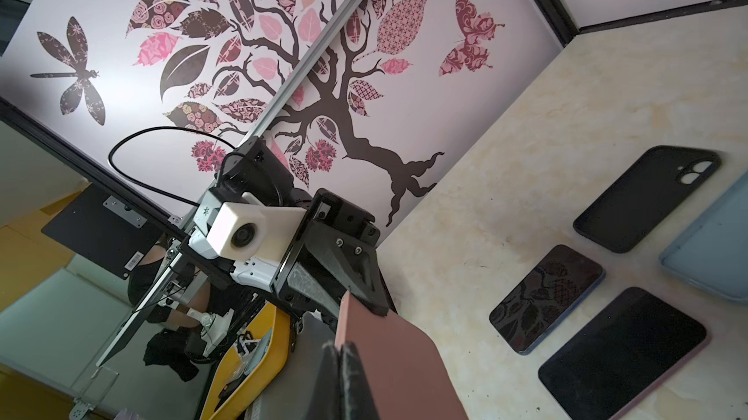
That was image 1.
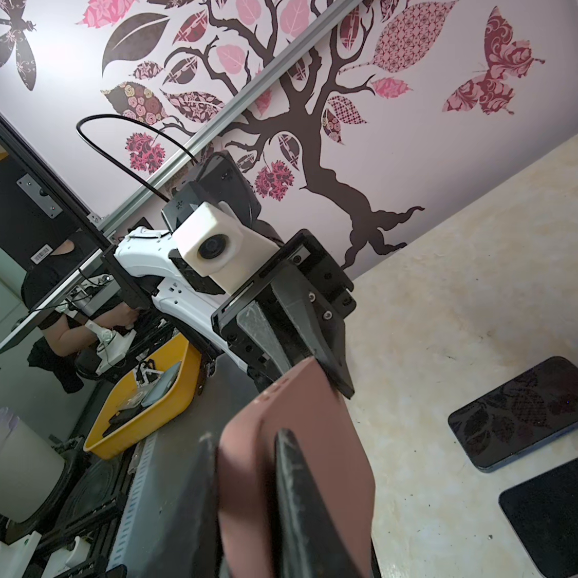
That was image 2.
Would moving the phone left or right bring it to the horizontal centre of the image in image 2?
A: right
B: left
B
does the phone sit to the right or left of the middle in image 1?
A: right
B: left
A
